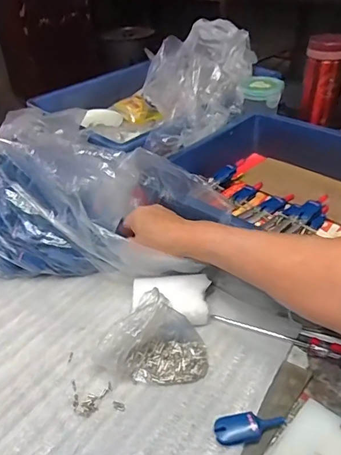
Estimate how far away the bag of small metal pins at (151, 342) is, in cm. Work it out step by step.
Endpoints: (130, 312), (198, 380)
Physical size ≈ 9.1 cm
Size in pixels = √((198 - 130)² + (380 - 312)²) = 96 px
Focal length ≈ 400 px
Distance = focal length × physical size / size in pixels = 400 × 9.1 / 96 = 37.9 cm
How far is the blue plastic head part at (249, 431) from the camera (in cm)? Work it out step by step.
Endpoints: (213, 432), (285, 422)
Physical size ≈ 6.0 cm
Size in pixels = √((285 - 213)² + (432 - 422)²) = 73 px
Distance = focal length × physical size / size in pixels = 400 × 6.0 / 73 = 32.9 cm
